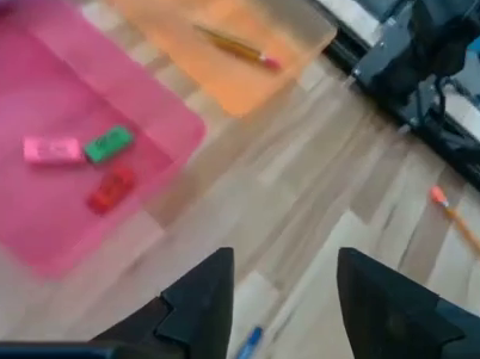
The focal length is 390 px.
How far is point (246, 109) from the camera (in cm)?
47.0
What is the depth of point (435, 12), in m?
0.467
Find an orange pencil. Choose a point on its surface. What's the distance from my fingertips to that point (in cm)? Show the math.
Where the fingertips would meet: at (293, 268), depth ≈ 11.0 cm
Orange pencil: at (226, 42), depth ≈ 50.1 cm
Ahead = object depth − fingertip depth = 50.1 − 11.0 = 39.1 cm
Right of the fingertips ≈ -5.0 cm
Down from the fingertips ≈ -22.5 cm
Distance = √(ahead² + right² + down²) = √(39.1² + (-5.0)² + (-22.5)²) = 45.4 cm
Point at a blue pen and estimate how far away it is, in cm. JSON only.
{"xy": [247, 351], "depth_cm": 34.2}
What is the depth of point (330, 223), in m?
0.445
